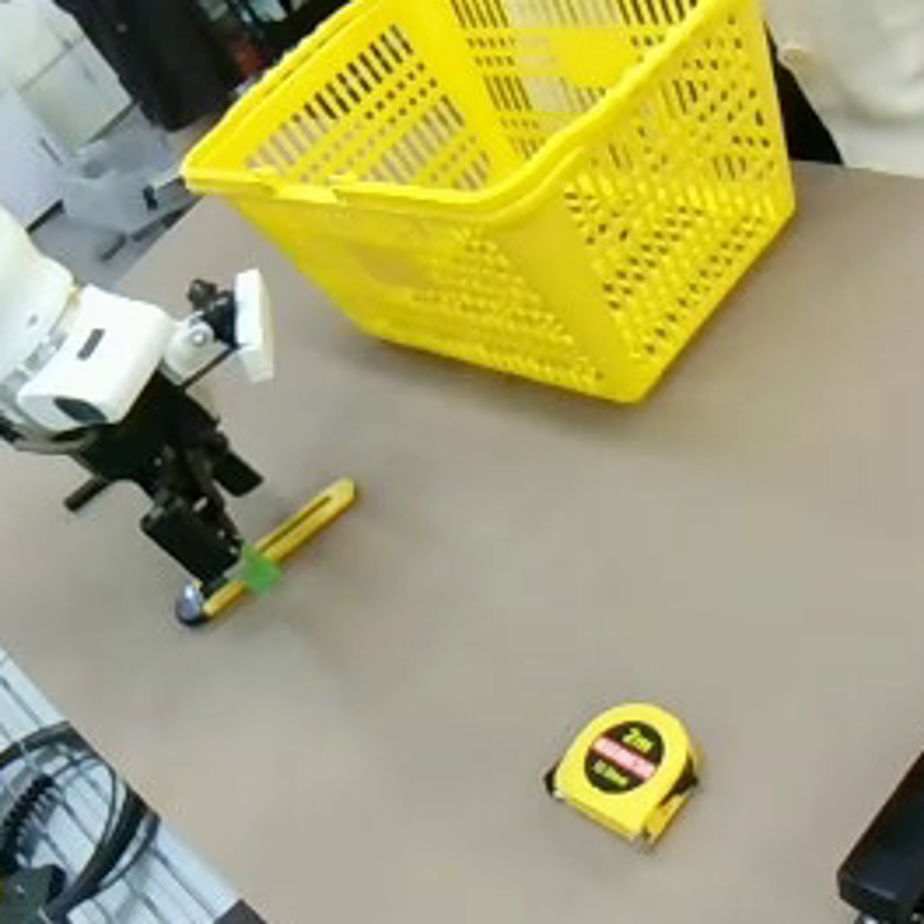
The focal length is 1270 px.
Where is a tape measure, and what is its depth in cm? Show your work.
Location: (628, 771)
Endpoints: (593, 820), (669, 715)
Apparent span = √((669 - 593)² + (820 - 715)²) = 130 px
Actual span ≈ 5.9 cm
Depth = focal length × actual span / apparent span = 1270 × 5.9 / 130 = 57.6 cm
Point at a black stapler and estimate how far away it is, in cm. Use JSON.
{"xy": [908, 876], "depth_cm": 44.9}
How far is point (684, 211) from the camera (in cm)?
69.9
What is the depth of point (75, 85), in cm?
428.8
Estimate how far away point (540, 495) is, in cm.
74.1
